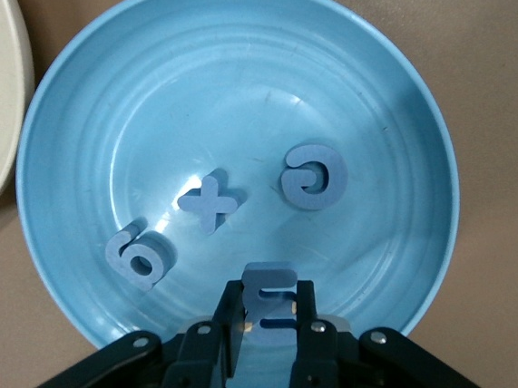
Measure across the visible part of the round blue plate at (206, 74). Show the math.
True size ≈ 19.0 cm
Opposite edges: (17, 167), (452, 149)
Size in the image = sqrt((452 - 17)^2 + (167 - 149)^2) = 435 px
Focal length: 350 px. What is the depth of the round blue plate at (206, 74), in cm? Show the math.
Depth = focal length * true size / size in the image = 350 * 19.0 / 435 = 15.3 cm
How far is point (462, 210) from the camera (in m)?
0.180
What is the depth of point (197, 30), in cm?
15.6
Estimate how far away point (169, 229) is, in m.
0.186
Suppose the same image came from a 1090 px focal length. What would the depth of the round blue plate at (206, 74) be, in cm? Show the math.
Depth = focal length * true size / size in the image = 1090 * 19.0 / 435 = 47.6 cm
